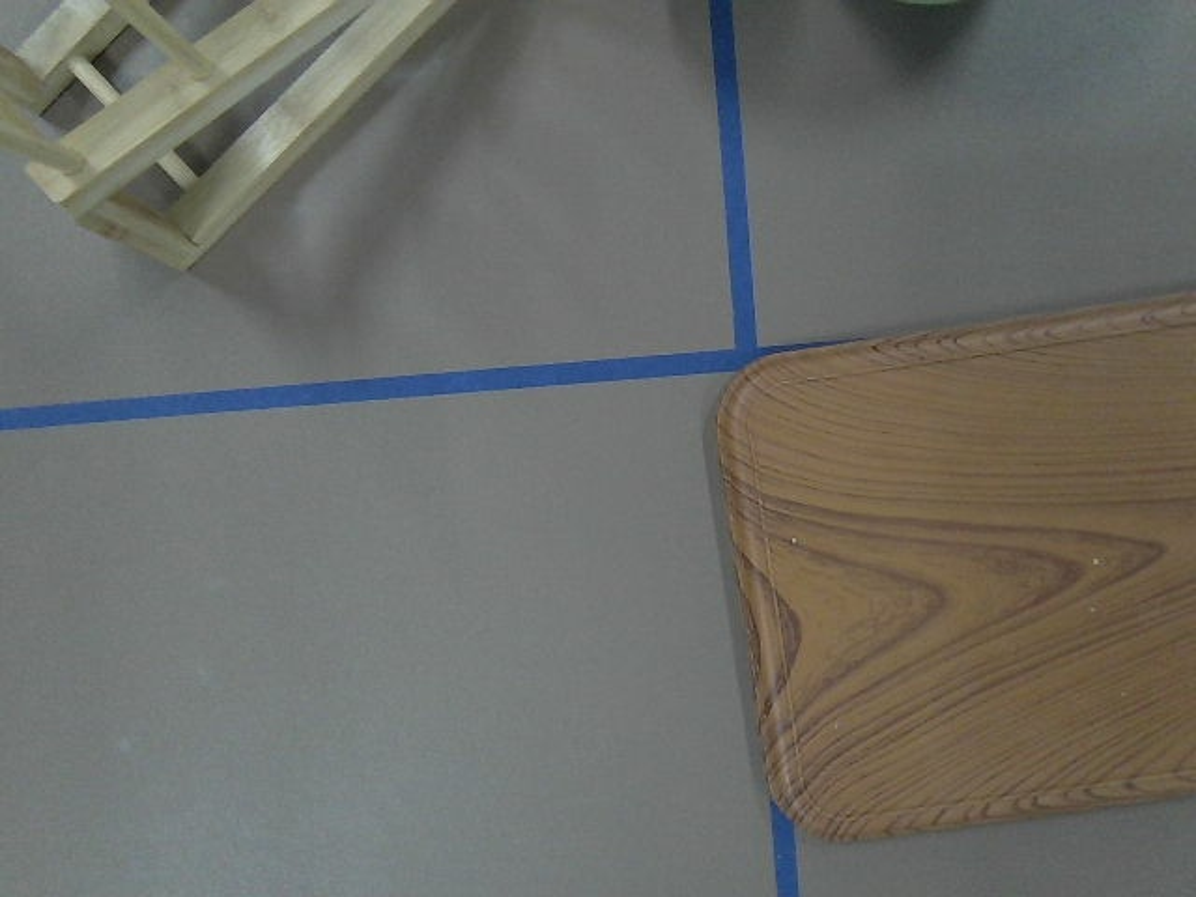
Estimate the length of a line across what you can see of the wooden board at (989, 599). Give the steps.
Real size ≈ 21.4 cm
Edges: (951, 331), (1021, 815)
Size in the image = √((1021 − 951)² + (815 − 331)²) = 489 px
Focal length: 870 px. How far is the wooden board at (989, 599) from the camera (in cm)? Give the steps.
Depth = focal length × real size / size in the image = 870 × 21.4 / 489 = 38.1 cm
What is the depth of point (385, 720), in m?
0.404
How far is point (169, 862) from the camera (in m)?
0.409
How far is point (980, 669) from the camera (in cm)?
37.9
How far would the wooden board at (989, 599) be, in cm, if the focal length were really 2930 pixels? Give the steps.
Depth = focal length × real size / size in the image = 2930 × 21.4 / 489 = 128.2 cm
